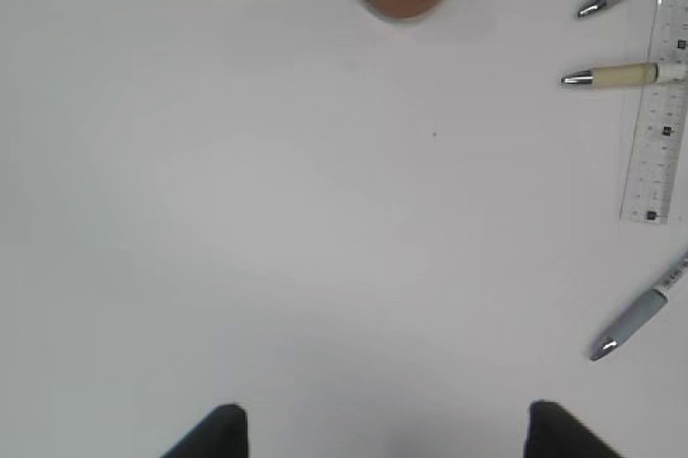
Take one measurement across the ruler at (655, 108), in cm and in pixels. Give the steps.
Physical size ≈ 2.8 cm
Edges: (639, 106), (686, 114)
Apparent size = √((686 − 639)² + (114 − 106)²) = 48 px
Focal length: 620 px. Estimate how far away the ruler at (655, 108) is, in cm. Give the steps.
Distance from the camera = focal length × physical size / apparent size = 620 × 2.8 / 48 = 36.2 cm
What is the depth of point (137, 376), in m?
0.356
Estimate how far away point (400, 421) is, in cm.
36.4
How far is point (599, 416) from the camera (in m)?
0.371
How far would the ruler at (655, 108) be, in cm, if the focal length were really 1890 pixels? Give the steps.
Distance from the camera = focal length × physical size / apparent size = 1890 × 2.8 / 48 = 110.2 cm
